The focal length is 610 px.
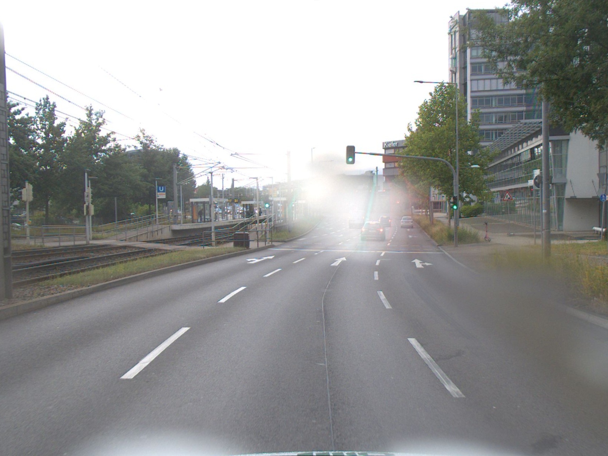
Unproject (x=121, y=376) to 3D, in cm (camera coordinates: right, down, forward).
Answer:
(-186, 144, 628)

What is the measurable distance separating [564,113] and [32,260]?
18.4 metres

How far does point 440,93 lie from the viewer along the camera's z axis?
156 ft

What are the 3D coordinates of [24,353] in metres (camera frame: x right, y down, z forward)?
(-3.27, 1.40, 7.24)

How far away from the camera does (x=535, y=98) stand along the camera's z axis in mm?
13156

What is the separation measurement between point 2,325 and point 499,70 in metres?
9.78

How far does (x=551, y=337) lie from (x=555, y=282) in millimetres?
4903

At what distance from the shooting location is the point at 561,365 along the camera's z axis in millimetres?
6973

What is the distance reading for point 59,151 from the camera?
66.1m

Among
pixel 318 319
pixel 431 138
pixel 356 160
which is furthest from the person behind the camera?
pixel 431 138

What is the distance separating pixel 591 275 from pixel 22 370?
9497mm

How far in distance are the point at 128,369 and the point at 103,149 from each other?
244 ft

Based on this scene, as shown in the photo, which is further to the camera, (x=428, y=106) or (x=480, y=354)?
(x=428, y=106)

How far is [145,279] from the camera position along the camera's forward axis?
16.4 metres

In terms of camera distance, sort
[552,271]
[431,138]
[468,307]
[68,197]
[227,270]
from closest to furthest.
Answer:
[468,307] → [552,271] → [227,270] → [431,138] → [68,197]

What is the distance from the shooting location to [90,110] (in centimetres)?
7416

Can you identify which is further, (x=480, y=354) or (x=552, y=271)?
(x=552, y=271)

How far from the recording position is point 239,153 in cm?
5754

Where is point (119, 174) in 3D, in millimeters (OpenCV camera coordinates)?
(-21949, -6080, 73376)

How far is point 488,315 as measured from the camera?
1073cm

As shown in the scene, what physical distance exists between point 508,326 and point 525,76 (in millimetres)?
6228

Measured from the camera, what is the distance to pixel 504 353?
24.7 feet

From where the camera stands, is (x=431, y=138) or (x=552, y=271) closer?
(x=552, y=271)
